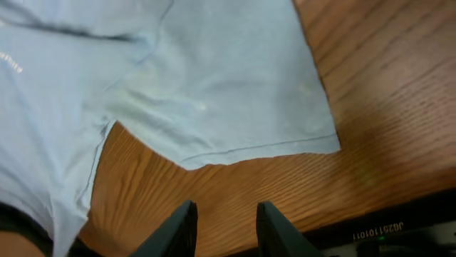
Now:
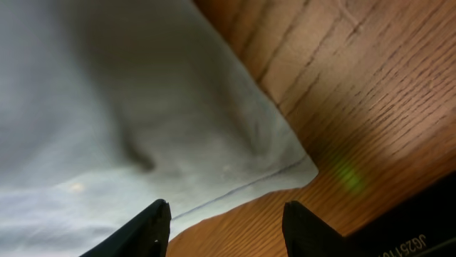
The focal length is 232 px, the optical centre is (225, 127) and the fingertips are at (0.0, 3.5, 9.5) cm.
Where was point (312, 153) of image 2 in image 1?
[340, 134]
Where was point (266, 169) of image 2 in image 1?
[309, 134]
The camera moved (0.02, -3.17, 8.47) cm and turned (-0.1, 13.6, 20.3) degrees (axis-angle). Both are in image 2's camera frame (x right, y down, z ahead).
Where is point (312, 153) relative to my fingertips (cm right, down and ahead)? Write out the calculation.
In image 1: (340, 134)
Lens distortion: small
Corrected for the turn = (340, 134) rotated by (0.1, -13.6, -20.3) degrees = (274, 105)
Shift in y = 105 - 153 = -48 px
Pixels from centre = 105 - 127 = -22 px
Depth = (focal length · move down - pixels from centre · move ahead) / shift = (232 · (-3.17) - (-22) · 8.47) / (-48) = (-735.44 - (-186.34)) / (-48) = -549.1 / (-48) = 11.4 cm
Right of the camera = (x - centre x) · depth / focal length = (312 - 225) · 11.4 / 232 = 4.3 cm
Down from the camera = (y - centre y) · depth / focal length = (153 - 127) · 11.4 / 232 = 1.3 cm
Offset = (right, down, depth) - fingertips = (4.3, 1.3, 11.4) - (0.0, 3.5, 9.5) = (4.3, -2.2, 1.9) cm
Between the fingers? no
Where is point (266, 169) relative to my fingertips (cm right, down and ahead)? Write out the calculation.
In image 1: (309, 134)
Lens distortion: small
Corrected for the turn = (309, 134) rotated by (0.1, -13.6, -20.3) degrees = (249, 115)
Shift in y = 115 - 169 = -54 px
Pixels from centre = 115 - 127 = -12 px
Depth = (focal length · move down - pixels from centre · move ahead) / shift = (232 · (-3.17) - (-12) · 8.47) / (-54) = (-735.44 - (-101.64)) / (-54) = -633.8 / (-54) = 11.7 cm
Right of the camera = (x - centre x) · depth / focal length = (266 - 225) · 11.7 / 232 = 2.1 cm
Down from the camera = (y - centre y) · depth / focal length = (169 - 127) · 11.7 / 232 = 2.1 cm
Offset = (right, down, depth) - fingertips = (2.1, 2.1, 11.7) - (0.0, 3.5, 9.5) = (2.1, -1.4, 2.2) cm
Between the fingers? no
